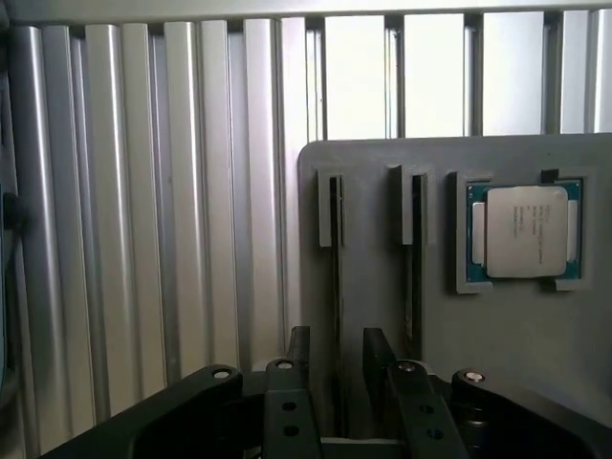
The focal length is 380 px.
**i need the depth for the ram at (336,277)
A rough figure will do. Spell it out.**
Nineteen centimetres.

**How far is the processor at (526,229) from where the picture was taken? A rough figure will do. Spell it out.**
Seventeen centimetres.

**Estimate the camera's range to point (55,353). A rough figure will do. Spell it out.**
Twenty centimetres.

